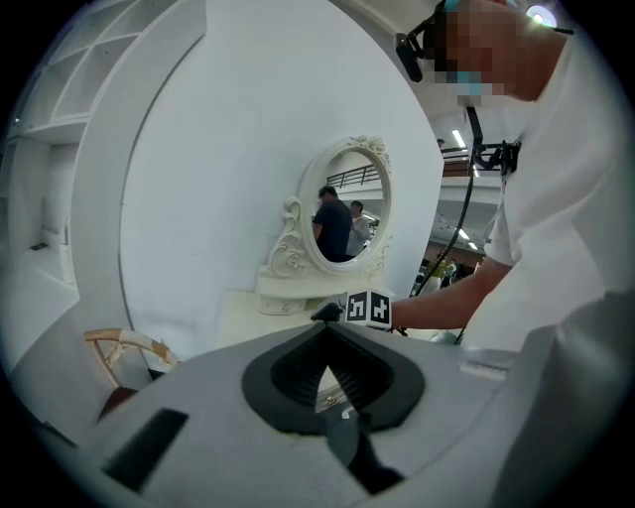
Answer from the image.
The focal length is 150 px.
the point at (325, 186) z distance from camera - 65.1 cm
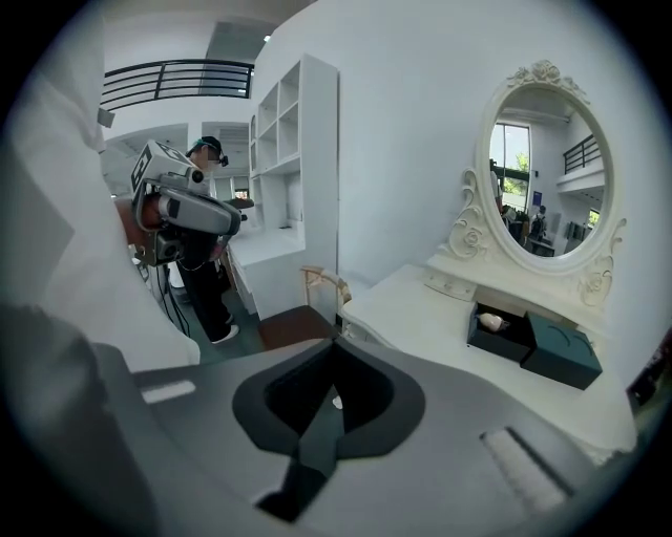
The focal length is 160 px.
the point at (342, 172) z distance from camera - 89.5 cm
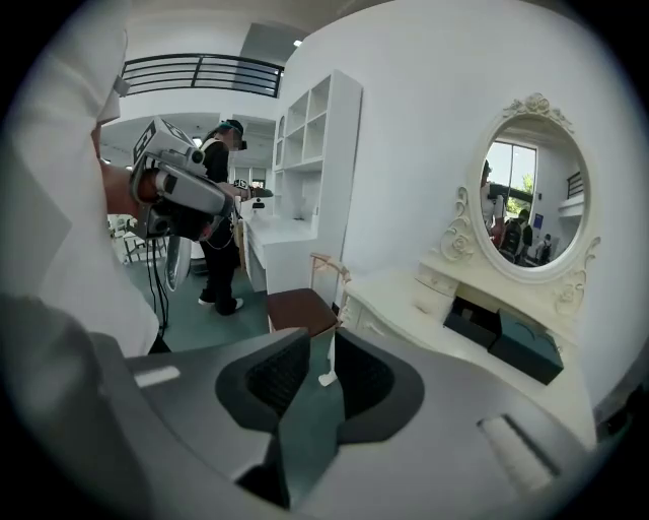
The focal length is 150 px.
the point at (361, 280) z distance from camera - 57.9 cm
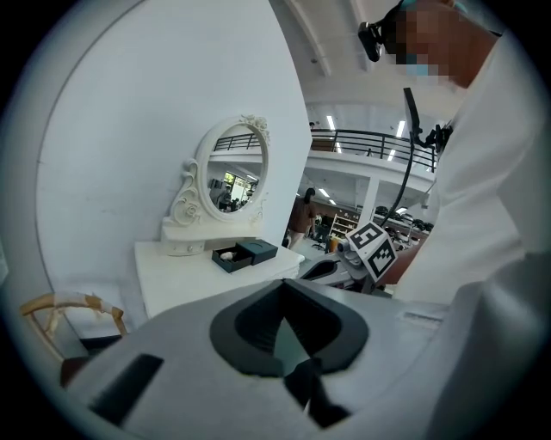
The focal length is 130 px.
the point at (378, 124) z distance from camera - 287.3 cm
